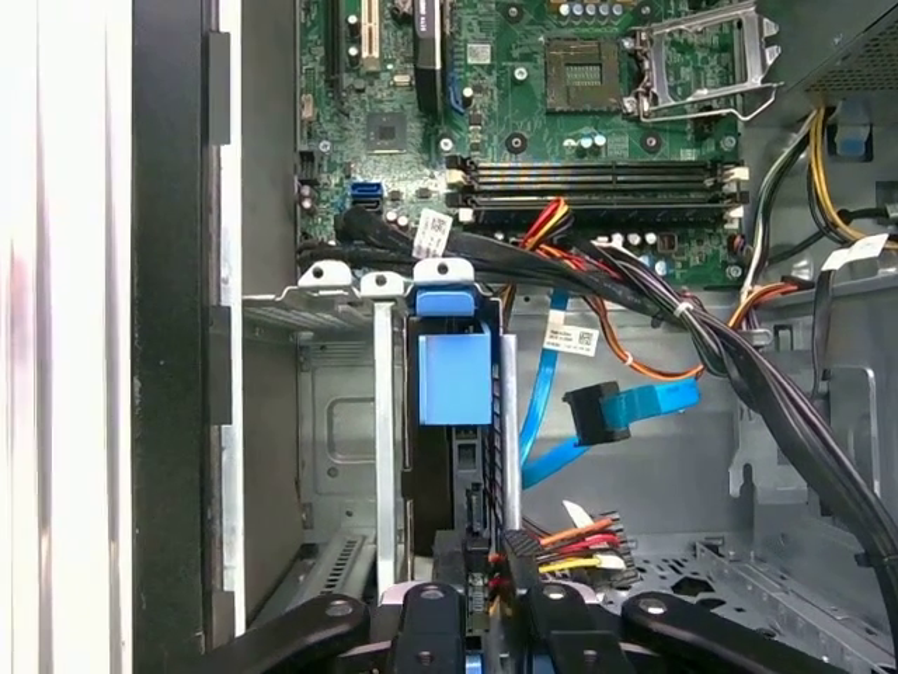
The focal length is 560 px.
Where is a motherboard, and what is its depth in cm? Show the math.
Location: (561, 83)
Edge pixels: (298, 143), (738, 143)
Size in pixels = 738 - 298 = 440 px
True size: about 24.3 cm
Depth = focal length * true size / size in pixels = 560 * 24.3 / 440 = 30.9 cm
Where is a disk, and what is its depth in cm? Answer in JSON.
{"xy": [456, 377], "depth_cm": 16.1}
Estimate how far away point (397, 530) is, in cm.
16.4
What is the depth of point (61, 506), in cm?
31.6
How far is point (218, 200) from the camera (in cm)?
15.0
